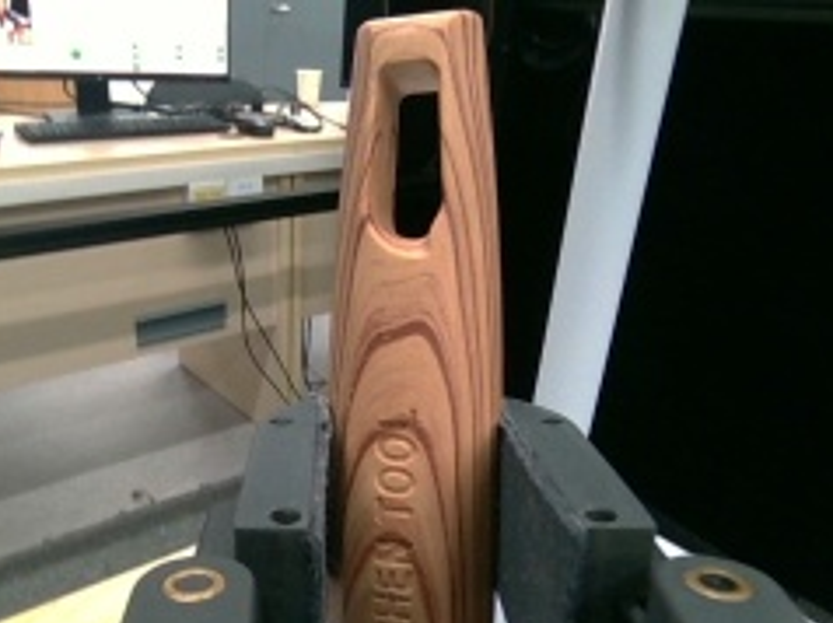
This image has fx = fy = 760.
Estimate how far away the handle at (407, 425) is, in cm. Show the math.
Real span ≈ 2.1 cm
Endpoints: (334, 425), (498, 425)
Span in the image = 498 − 334 = 164 px
Depth = focal length × real span ÷ span in the image = 760 × 2.1 ÷ 164 = 9.7 cm
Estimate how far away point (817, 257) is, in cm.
107.3
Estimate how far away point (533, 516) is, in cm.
8.7
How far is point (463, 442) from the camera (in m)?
0.095
